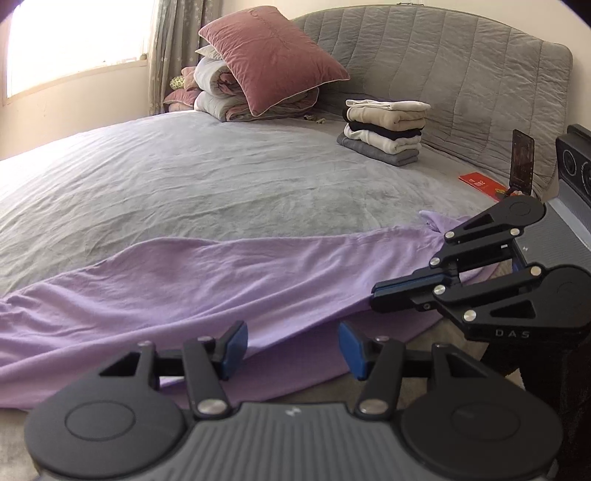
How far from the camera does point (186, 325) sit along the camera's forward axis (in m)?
0.18

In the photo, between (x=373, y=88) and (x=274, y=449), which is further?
(x=373, y=88)

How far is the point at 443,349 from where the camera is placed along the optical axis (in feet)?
0.29

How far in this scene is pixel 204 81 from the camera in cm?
101.5

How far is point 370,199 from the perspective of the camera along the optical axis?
421 mm

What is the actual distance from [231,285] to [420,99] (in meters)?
1.01

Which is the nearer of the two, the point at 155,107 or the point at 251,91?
the point at 251,91

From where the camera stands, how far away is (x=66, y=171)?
1.635 feet

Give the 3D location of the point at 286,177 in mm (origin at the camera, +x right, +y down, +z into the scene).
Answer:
(-13, -146, 474)

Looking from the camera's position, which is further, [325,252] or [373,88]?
[373,88]

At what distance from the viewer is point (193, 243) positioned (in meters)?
0.26

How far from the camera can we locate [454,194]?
0.51 m

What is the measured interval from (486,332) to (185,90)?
89.74 inches

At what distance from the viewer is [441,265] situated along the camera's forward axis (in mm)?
166

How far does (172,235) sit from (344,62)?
1248mm

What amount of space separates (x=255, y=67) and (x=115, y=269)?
0.96 m

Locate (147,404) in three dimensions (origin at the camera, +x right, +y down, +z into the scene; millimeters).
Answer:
(-36, 36, 55)

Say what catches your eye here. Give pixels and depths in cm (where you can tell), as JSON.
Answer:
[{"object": "red packet", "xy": [480, 183], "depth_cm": 61.9}, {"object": "pink pillow", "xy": [269, 59], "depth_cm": 83.1}, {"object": "phone", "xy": [522, 162]}, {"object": "grey bed", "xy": [221, 177], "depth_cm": 45.6}]
